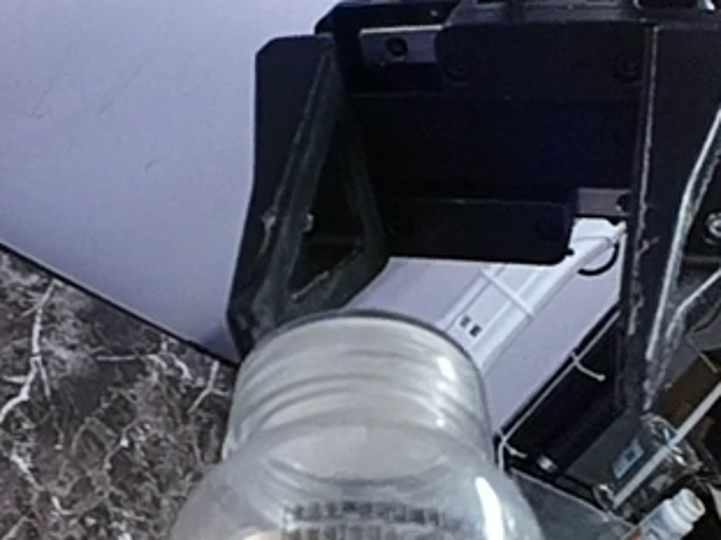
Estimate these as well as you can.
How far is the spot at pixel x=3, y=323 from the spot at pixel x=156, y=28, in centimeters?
28.3cm.
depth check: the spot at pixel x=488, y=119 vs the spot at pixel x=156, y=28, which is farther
The spot at pixel x=156, y=28.
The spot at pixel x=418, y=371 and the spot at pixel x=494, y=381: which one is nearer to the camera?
The spot at pixel x=418, y=371.
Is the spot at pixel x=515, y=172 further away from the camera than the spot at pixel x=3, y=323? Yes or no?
No.
